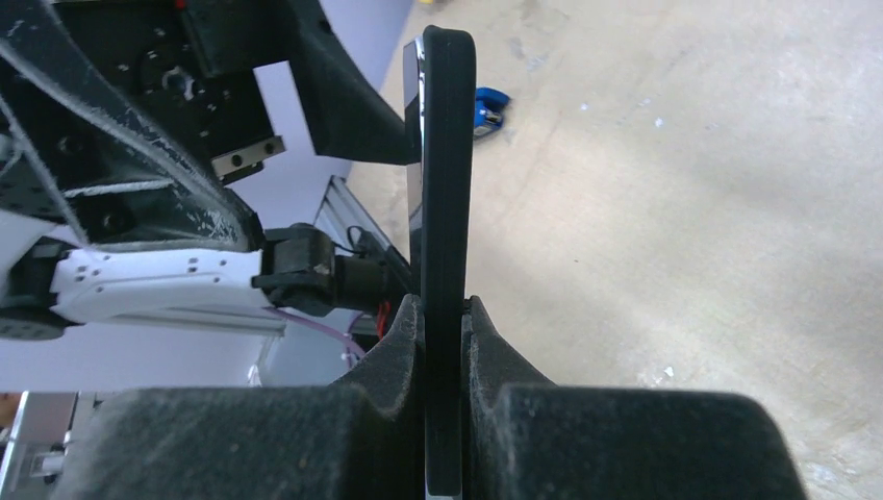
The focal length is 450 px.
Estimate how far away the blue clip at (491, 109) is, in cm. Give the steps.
Actual span ≈ 4.0 cm
Opposite edges: (489, 134), (493, 90)
Span in pixels = sqrt((493 - 489)^2 + (134 - 90)^2) = 44 px
Distance from the camera = focal length * actual span / span in pixels = 450 * 4.0 / 44 = 40.9 cm
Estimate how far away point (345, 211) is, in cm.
70.9
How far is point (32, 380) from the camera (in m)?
0.834
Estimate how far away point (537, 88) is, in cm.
40.8
